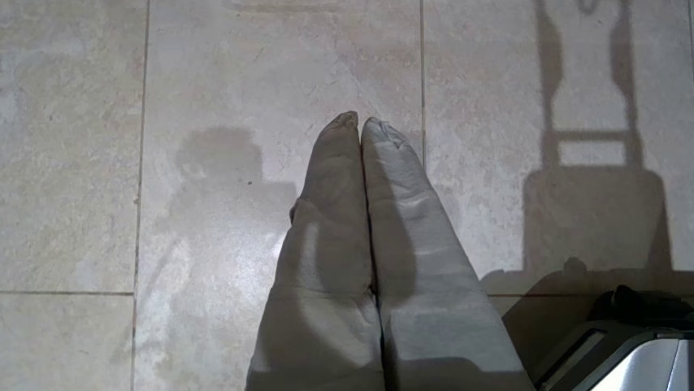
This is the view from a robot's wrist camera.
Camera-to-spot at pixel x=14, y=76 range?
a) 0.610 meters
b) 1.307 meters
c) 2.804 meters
a
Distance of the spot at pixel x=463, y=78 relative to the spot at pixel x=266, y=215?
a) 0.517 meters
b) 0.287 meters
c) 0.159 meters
b
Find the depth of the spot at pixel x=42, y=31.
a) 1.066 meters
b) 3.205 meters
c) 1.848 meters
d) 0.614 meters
d
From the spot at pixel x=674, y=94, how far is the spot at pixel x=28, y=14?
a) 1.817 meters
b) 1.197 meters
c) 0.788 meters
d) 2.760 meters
c
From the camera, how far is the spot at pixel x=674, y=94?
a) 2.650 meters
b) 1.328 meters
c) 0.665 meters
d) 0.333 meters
c
